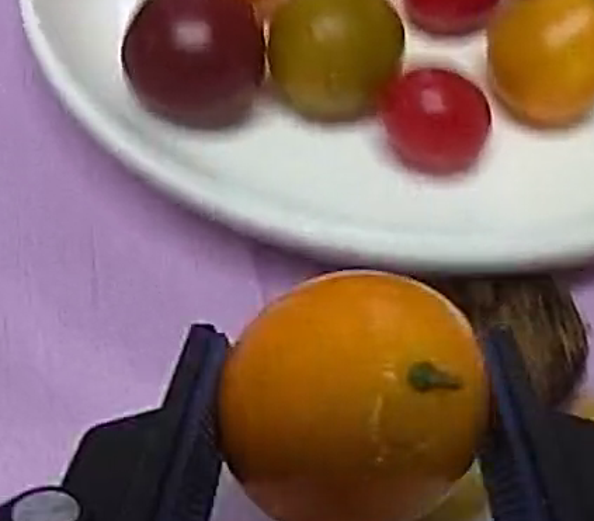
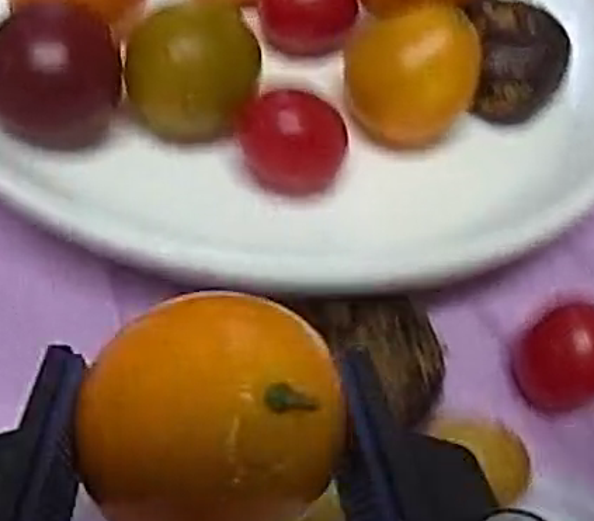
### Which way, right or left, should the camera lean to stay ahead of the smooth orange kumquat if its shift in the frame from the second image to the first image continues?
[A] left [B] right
B

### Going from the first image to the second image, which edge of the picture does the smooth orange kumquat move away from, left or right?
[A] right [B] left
A

